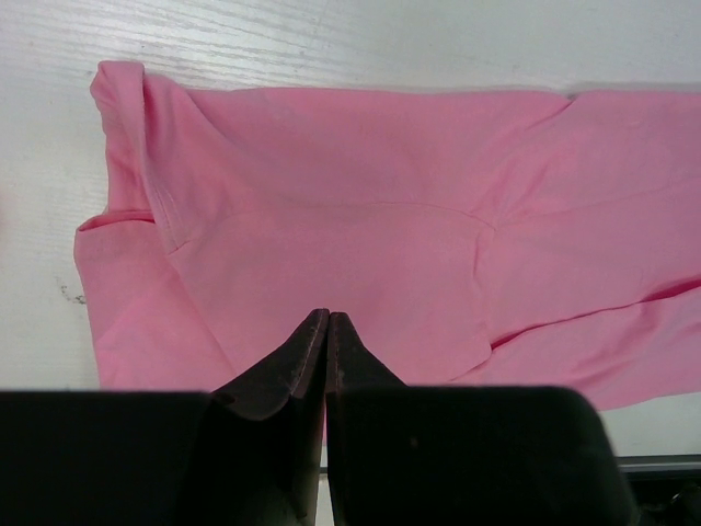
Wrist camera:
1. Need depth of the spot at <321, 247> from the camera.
0.278 meters
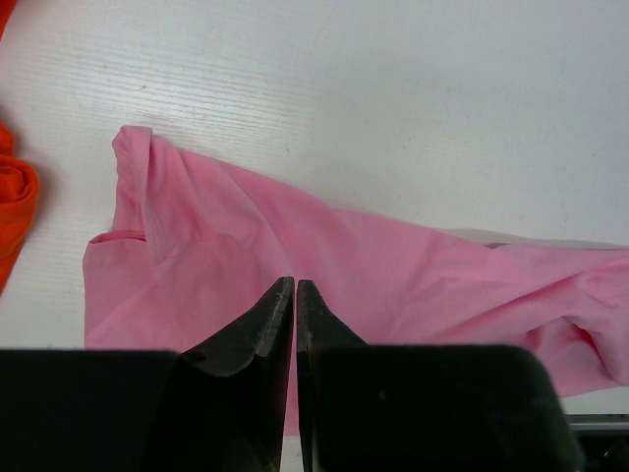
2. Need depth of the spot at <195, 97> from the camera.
0.283 meters
